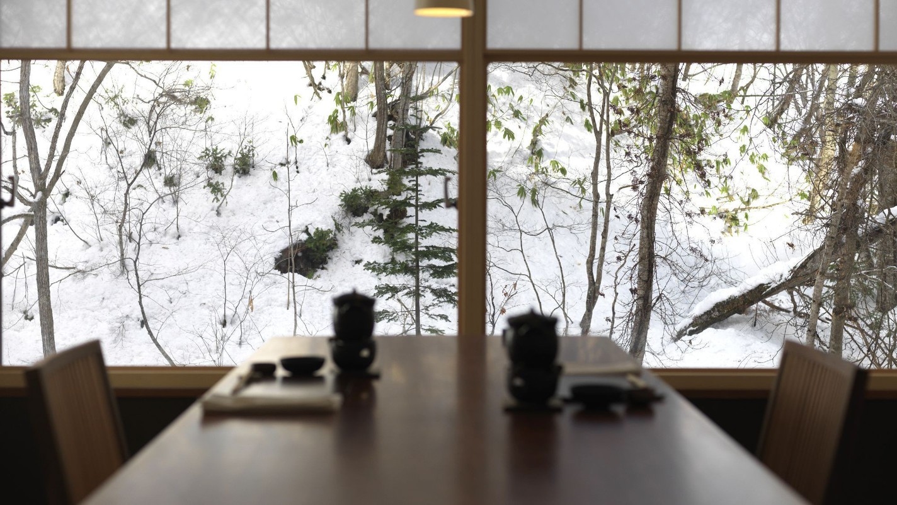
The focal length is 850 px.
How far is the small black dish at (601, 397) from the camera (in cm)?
176.2
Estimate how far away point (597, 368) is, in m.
2.09
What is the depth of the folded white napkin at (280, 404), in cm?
168.2
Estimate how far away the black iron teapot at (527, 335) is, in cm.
172.3
